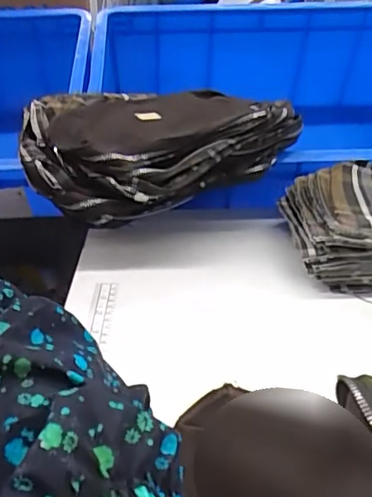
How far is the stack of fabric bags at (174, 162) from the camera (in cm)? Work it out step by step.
Edge pixels: (18, 143), (298, 139)
Real size ≈ 32.9 cm
Size in pixels = √((298 - 18)² + (143 - 139)²) = 280 px
Focal length ≈ 520 px
Depth = focal length · real size / size in pixels = 520 · 32.9 / 280 = 61.1 cm
